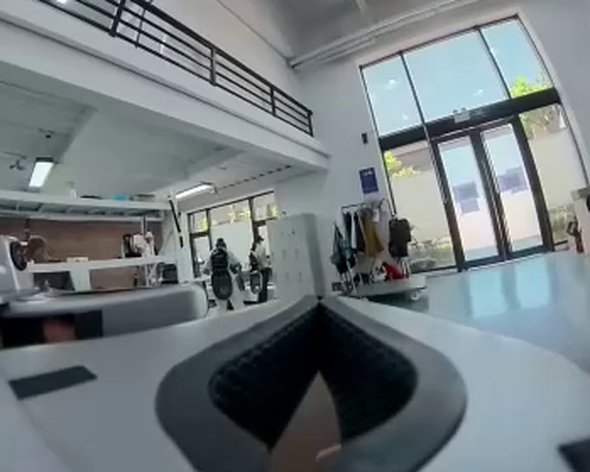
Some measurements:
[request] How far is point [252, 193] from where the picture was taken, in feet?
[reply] The photo places point [252, 193] at a depth of 19.5 ft.
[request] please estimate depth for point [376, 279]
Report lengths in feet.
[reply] In this image, the depth of point [376, 279] is roughly 14.2 ft.
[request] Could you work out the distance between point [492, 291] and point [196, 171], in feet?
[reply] Taking depth into account, point [492, 291] and point [196, 171] are 15.6 ft apart.
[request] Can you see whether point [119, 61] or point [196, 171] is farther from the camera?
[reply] In terms of distance to the camera, between point [119, 61] and point [196, 171] the larger belongs to point [196, 171].
